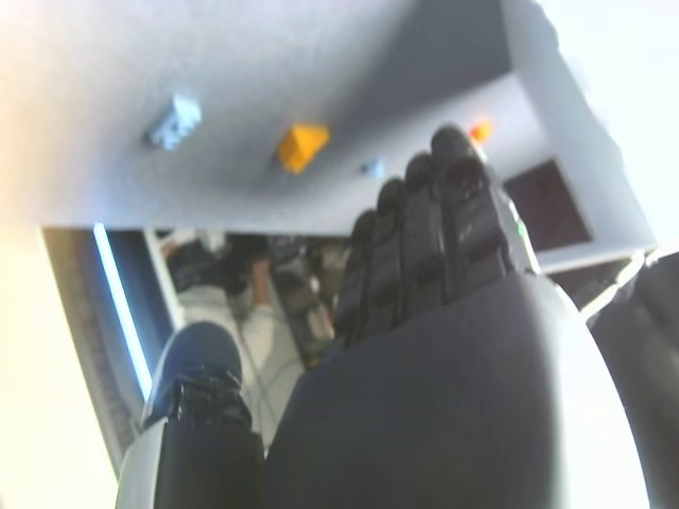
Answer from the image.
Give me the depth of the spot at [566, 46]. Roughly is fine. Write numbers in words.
fourteen centimetres
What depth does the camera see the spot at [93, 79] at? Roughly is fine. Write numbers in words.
sixteen centimetres
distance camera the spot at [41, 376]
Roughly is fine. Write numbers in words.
forty centimetres
